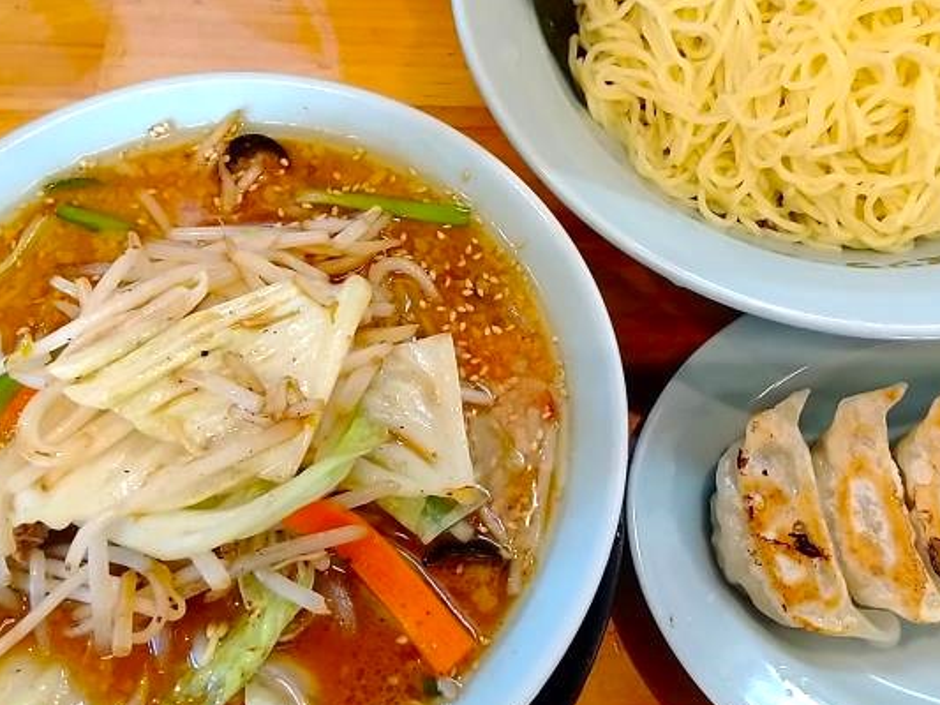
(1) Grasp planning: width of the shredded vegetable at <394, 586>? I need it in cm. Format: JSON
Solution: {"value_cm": 1.2}
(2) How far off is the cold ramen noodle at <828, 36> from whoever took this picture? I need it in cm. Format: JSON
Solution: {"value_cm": 41.3}
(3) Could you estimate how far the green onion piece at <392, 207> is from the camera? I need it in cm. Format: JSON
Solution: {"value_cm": 39.6}
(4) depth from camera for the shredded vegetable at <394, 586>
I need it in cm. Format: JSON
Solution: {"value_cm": 35.4}
